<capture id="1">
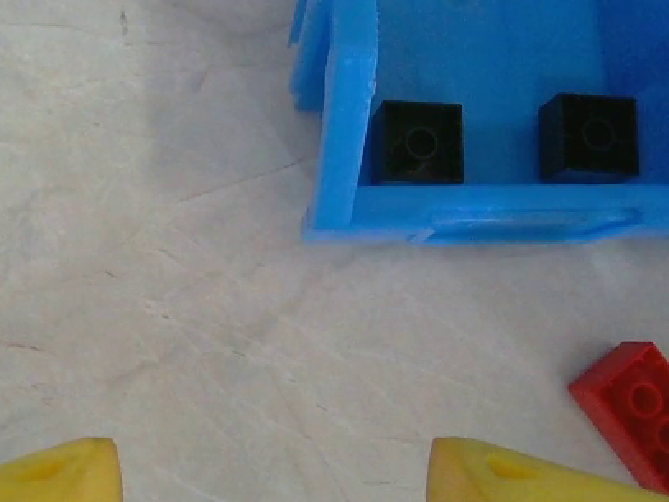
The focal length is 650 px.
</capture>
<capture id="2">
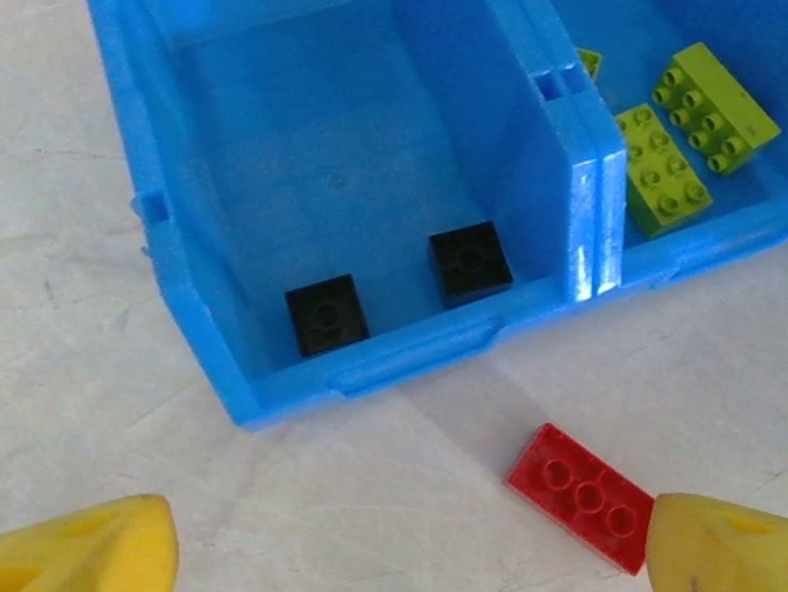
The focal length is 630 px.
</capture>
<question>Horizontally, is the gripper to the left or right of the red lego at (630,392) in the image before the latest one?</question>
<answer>left</answer>
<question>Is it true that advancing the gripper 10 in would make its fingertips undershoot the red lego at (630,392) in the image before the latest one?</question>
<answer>no</answer>
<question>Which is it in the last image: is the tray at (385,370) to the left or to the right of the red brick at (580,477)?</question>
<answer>left</answer>
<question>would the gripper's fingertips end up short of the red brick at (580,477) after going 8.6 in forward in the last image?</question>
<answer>no</answer>
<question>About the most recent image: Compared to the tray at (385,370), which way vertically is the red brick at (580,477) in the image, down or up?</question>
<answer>down</answer>
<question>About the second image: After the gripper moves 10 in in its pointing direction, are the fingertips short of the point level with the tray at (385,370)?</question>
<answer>no</answer>
